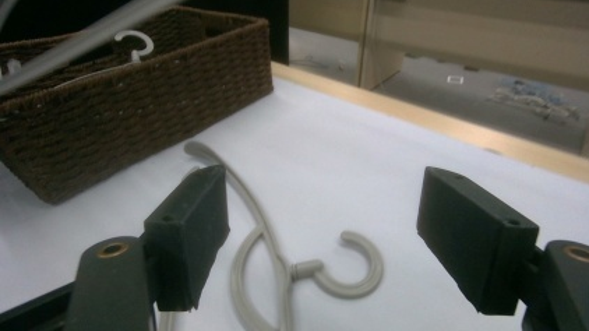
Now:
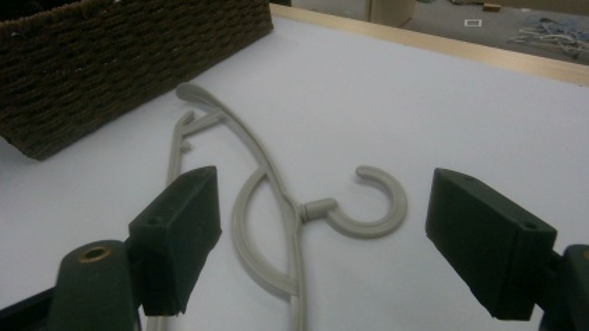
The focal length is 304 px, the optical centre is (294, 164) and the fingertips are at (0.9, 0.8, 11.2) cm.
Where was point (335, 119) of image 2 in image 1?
[325, 184]
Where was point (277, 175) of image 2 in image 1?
[271, 234]
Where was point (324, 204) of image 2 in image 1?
[312, 265]
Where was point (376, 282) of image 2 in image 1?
out of view
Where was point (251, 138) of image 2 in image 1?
[250, 198]
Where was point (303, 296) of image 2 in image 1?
out of view
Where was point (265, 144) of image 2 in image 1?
[262, 203]
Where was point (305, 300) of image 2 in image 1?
out of view
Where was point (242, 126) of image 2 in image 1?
[241, 184]
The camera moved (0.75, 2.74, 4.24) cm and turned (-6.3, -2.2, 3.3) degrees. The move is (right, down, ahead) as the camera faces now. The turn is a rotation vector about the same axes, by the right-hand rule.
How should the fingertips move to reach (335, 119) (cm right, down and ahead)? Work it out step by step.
Same point in image 1: (325, 184)
Lens distortion: small
Without the rotation = (325, 184) rotated by (6.3, 2.2, -3.3) degrees = (337, 148)
Parallax in y = 148 - 119 = 29 px
Pixels from centre = 148 - 164 = -16 px
Depth = (focal length × move down - pixels from centre × move ahead) / parallax = (304 × 2.74 - (-16) × 4.24) / 29 = (832.96 - (-67.84)) / 29 = 900.8 / 29 = 31.1 cm
Right of the camera = (x - centre x) × depth / focal length = (335 - 294) × 31.1 / 304 = 4.2 cm
Down from the camera = (y - centre y) × depth / focal length = (119 - 164) × 31.1 / 304 = -4.6 cm
From the fingertips = (right, down, depth) - fingertips = (4.2, -4.6, 31.1) - (0.9, 0.8, 11.2) = (3.3, -5.4, 19.9) cm
Between the fingers? no
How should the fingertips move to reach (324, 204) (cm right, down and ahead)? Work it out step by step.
Same point in image 1: (312, 265)
Lens distortion: small
Without the rotation = (312, 265) rotated by (6.3, 2.2, -3.3) degrees = (328, 228)
Parallax in y = 228 - 204 = 24 px
Pixels from centre = 228 - 164 = 64 px
Depth = (focal length × move down - pixels from centre × move ahead) / parallax = (304 × 2.74 - 64 × 4.24) / 24 = (832.96 - 271.36) / 24 = 561.6 / 24 = 23.4 cm
Right of the camera = (x - centre x) × depth / focal length = (324 - 294) × 23.4 / 304 = 2.3 cm
Down from the camera = (y - centre y) × depth / focal length = (204 - 164) × 23.4 / 304 = 3.1 cm
From the fingertips = (right, down, depth) - fingertips = (2.3, 3.1, 23.4) - (0.9, 0.8, 11.2) = (1.4, 2.3, 12.2) cm
Between the fingers? no
